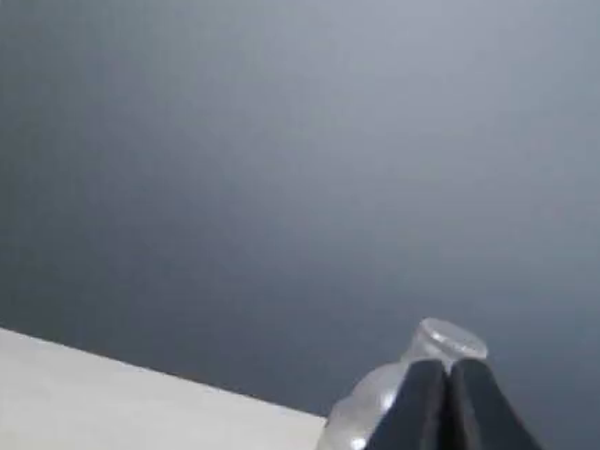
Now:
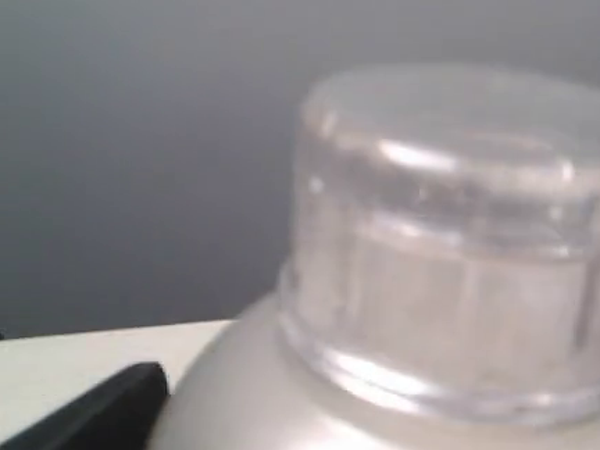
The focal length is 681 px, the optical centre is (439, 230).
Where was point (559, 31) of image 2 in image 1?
[565, 296]
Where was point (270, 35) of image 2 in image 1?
[369, 245]
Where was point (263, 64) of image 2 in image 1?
[358, 262]
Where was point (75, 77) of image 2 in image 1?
[242, 239]
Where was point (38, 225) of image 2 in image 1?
[177, 324]
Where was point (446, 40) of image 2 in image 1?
[484, 280]
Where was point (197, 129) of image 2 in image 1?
[302, 291]
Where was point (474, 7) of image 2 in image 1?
[509, 264]
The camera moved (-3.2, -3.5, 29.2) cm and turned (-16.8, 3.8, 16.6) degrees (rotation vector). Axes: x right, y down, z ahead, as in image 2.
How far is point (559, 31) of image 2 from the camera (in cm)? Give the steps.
In image 1: (565, 296)
Lens distortion: small
With the camera's turn undone = (565, 296) rotated by (16.8, -3.8, -16.6) degrees = (506, 64)
Parallax in x = 506 - 559 = -53 px
Pixels from centre = 506 - 439 = 67 px
Depth = (focal length * move right - pixels from centre * move ahead) / parallax = (681 * (-3.2) - 67 * 29.2) / (-53) = (-2179.2 - 1956.4) / (-53) = -4135.6 / (-53) = 78.0 cm
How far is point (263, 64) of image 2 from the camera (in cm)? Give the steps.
In image 1: (358, 262)
Lens distortion: small
With the camera's turn undone = (358, 262) rotated by (16.8, -3.8, -16.6) degrees = (293, 91)
Parallax in x = 293 - 263 = 30 px
Pixels from centre = 293 - 439 = -146 px
Depth = (focal length * move right - pixels from centre * move ahead) / parallax = (681 * (-3.2) - (-146) * 29.2) / 30 = (-2179.2 - (-4263.2)) / 30 = 2084 / 30 = 69.5 cm
